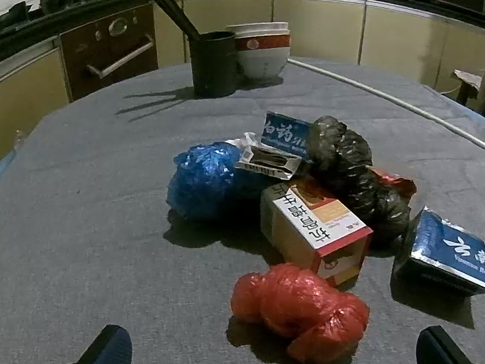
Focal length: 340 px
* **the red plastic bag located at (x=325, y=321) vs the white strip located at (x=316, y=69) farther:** the white strip
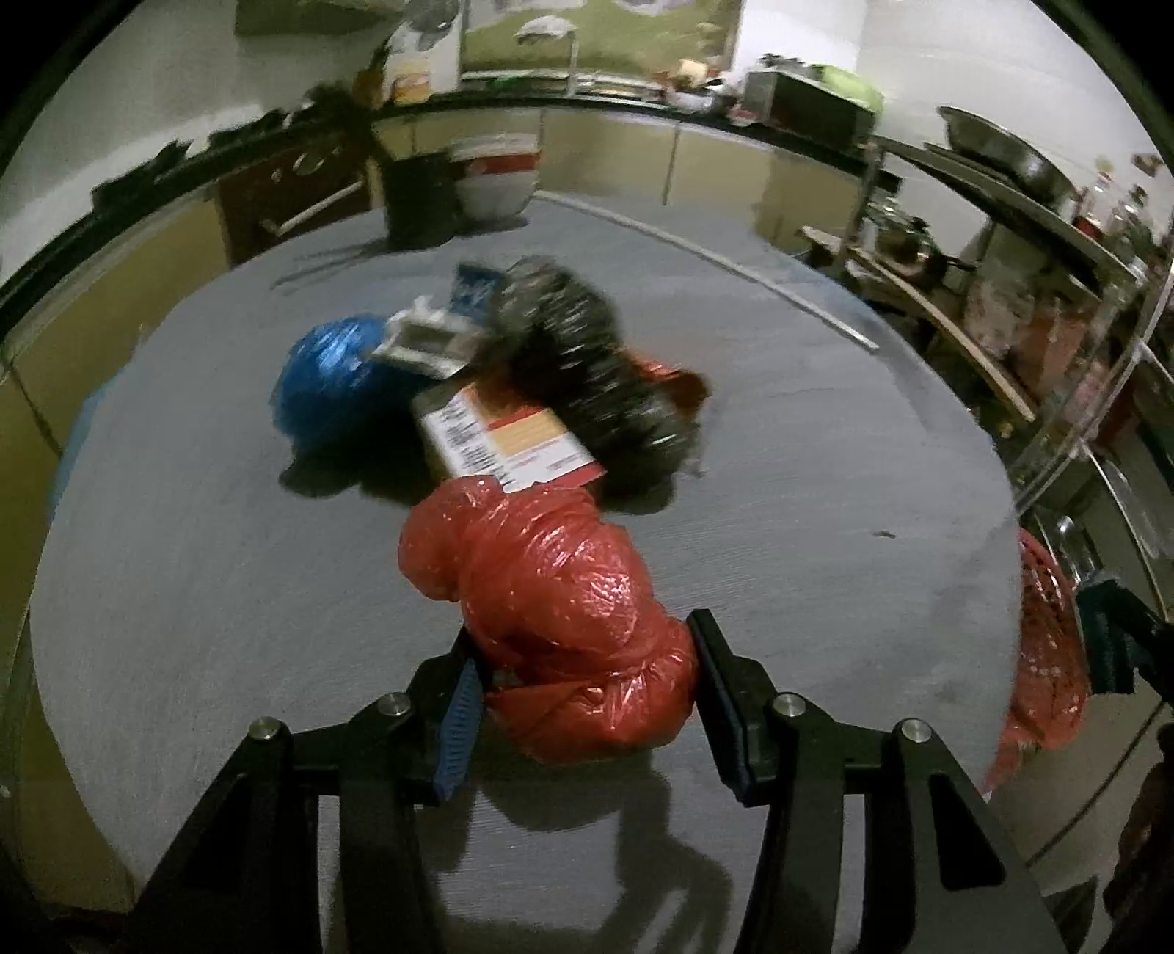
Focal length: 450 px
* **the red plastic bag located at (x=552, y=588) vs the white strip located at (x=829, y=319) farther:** the white strip
